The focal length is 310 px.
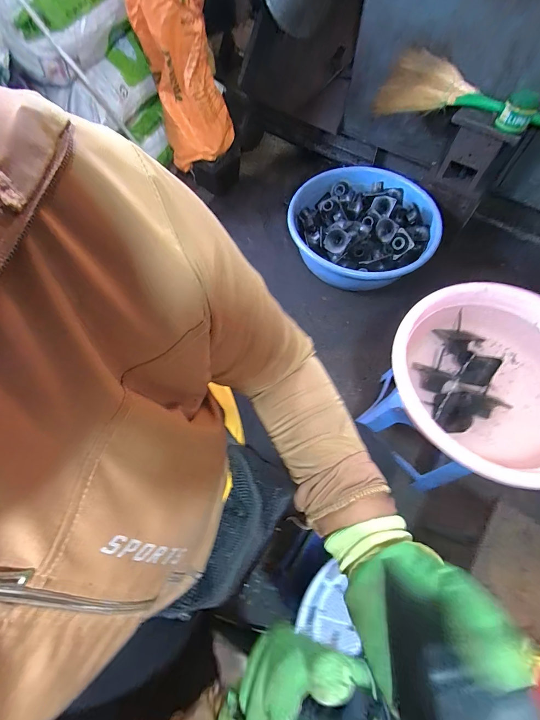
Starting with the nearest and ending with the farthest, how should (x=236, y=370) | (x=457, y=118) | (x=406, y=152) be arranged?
(x=236, y=370) < (x=457, y=118) < (x=406, y=152)

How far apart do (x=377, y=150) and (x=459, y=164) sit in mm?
540

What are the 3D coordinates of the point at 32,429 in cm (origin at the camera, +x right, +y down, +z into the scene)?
(-10.0, 2.9, 12.9)

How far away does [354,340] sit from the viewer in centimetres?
134.9

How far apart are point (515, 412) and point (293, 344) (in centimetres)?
68.0

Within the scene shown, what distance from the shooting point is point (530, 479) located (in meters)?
0.543

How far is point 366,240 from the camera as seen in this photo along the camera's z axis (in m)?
1.327

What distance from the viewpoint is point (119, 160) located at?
13.9cm

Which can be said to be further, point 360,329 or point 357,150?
point 357,150

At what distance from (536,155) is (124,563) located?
186.0 centimetres

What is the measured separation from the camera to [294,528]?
102.6 centimetres

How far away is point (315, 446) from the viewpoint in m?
0.285

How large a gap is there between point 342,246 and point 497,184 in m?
0.863

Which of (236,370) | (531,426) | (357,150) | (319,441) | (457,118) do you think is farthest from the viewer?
(357,150)

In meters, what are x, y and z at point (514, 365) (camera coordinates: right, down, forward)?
(0.603, 0.014, 0.759)

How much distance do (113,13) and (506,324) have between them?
194.6cm

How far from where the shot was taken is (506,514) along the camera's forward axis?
680 mm

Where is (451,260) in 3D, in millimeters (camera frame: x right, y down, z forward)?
(1054, -582, 1793)

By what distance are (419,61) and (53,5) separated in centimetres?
142.0

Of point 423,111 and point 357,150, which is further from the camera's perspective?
point 357,150

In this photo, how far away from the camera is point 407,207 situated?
1.374 m

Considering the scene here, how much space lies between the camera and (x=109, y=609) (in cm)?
18.2

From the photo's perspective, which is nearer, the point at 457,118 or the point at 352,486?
the point at 352,486
